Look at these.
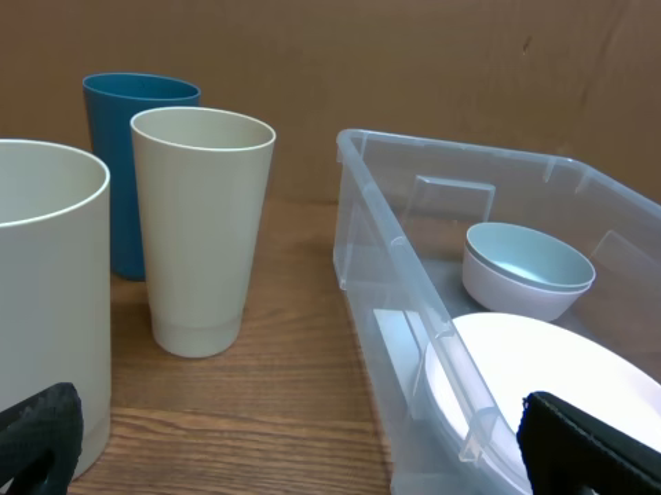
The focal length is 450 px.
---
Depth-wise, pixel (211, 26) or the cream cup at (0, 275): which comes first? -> the cream cup at (0, 275)
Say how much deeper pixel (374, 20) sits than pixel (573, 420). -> 43.6 centimeters
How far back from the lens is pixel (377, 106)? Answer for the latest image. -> 56.9 centimeters
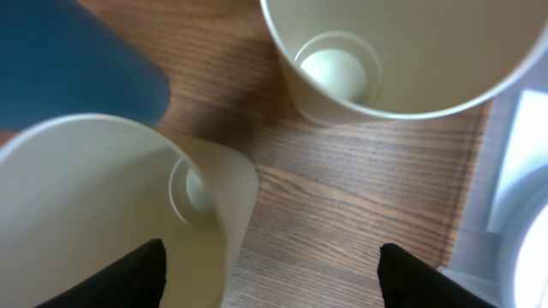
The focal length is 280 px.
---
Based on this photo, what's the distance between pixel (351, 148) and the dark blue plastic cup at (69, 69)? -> 20.2 centimeters
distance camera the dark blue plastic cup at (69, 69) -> 13.3 centimeters
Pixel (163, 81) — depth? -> 24.3 centimeters
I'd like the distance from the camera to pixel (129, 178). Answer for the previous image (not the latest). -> 33.4 centimeters
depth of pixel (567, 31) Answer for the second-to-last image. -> 54.3 centimeters
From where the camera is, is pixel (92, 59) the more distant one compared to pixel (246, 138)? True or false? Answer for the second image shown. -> false
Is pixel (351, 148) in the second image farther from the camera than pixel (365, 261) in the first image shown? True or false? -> false
